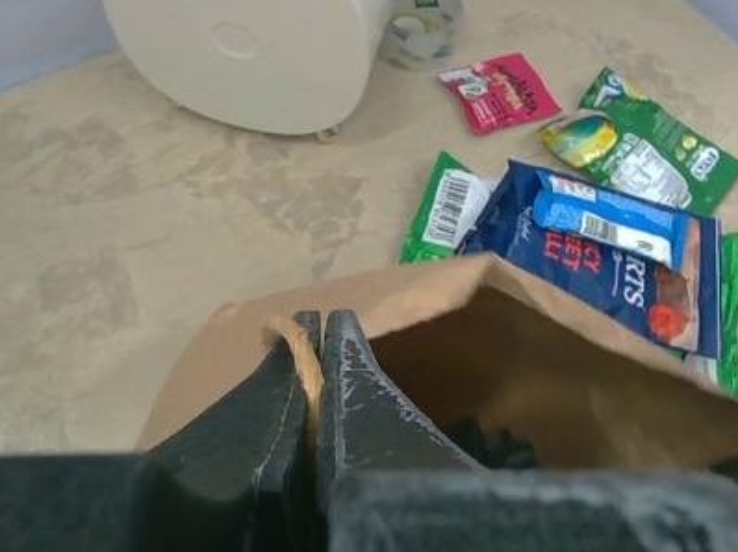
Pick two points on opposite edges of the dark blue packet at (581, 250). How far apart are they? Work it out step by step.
Real size ≈ 20.1 cm
Endpoints: (478, 220), (720, 291)
Size in the image = √((720 − 478)² + (291 − 220)²) = 252 px
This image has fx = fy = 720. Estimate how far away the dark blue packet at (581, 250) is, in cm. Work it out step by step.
Depth = focal length × real size / size in the image = 720 × 20.1 / 252 = 57.4 cm
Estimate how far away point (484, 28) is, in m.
0.807
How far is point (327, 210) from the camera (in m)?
0.659
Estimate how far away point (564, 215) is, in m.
0.576
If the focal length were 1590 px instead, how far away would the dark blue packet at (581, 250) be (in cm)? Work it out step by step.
Depth = focal length × real size / size in the image = 1590 × 20.1 / 252 = 126.8 cm
